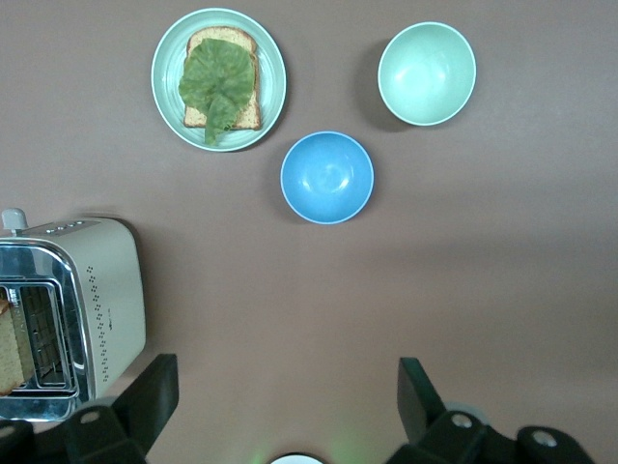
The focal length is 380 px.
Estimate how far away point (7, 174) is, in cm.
60.2
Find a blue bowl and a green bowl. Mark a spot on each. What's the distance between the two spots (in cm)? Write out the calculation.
Blue bowl: pixel (326, 169), depth ~ 57.9 cm
Green bowl: pixel (428, 65), depth ~ 54.8 cm
Difference across the image ~ 21.0 cm
Depth difference = 57.9 - 54.8 = 3.1 cm
Straight-line distance = sqrt(difference across the image**2 + depth difference**2) = sqrt(21.0**2 + 3.1**2) = 21.2 cm
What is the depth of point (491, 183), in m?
0.60
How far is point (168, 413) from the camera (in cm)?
14.4
